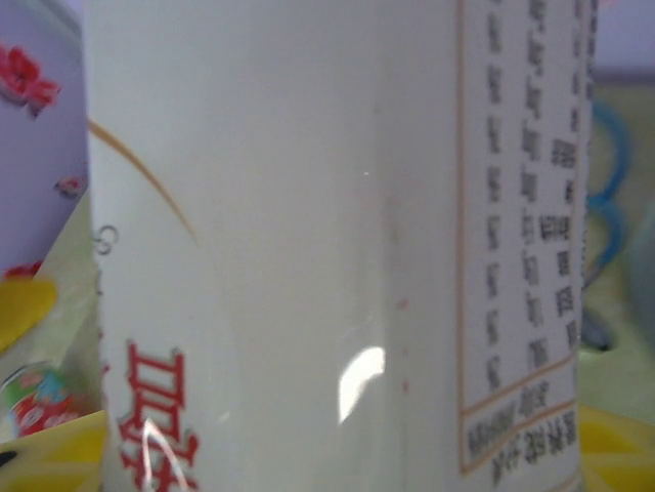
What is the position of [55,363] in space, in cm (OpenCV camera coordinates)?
(-38.0, 16.1, 54.5)

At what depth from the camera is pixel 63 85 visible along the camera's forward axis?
27.19 inches

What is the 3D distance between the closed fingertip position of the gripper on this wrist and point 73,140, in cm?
81.7

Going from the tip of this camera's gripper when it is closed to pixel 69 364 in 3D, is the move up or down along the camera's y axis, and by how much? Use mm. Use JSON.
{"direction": "down", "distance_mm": 123}

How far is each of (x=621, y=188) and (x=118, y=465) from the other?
440 millimetres

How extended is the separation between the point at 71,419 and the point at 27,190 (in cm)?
42.5

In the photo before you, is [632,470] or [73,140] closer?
[632,470]

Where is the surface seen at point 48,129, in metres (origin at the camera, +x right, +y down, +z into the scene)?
(-0.488, -0.202, 0.683)

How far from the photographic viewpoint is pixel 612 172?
0.375 metres

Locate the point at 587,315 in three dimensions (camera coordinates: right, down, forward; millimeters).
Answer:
(219, 58, 335)

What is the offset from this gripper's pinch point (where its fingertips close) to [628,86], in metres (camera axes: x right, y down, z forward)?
(0.307, -0.202, 0.315)

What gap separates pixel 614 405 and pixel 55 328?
67.4 centimetres

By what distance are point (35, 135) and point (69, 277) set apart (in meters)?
0.261

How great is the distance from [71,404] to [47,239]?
0.372 meters

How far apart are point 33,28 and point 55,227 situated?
329mm

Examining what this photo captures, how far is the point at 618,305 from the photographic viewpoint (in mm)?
332

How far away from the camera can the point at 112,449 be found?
0.062m

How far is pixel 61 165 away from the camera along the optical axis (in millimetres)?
712

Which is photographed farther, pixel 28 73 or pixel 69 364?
pixel 28 73

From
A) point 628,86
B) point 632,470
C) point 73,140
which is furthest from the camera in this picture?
point 73,140

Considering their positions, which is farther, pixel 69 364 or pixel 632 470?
pixel 69 364

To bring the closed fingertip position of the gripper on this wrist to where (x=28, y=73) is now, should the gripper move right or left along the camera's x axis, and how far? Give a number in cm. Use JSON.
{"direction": "left", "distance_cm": 49.5}

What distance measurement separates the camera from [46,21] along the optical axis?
652 millimetres

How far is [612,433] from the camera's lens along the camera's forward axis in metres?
0.065

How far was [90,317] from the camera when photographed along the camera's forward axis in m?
0.556

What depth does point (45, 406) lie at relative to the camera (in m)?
0.454

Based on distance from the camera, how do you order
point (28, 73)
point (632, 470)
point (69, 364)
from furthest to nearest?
point (28, 73) → point (69, 364) → point (632, 470)
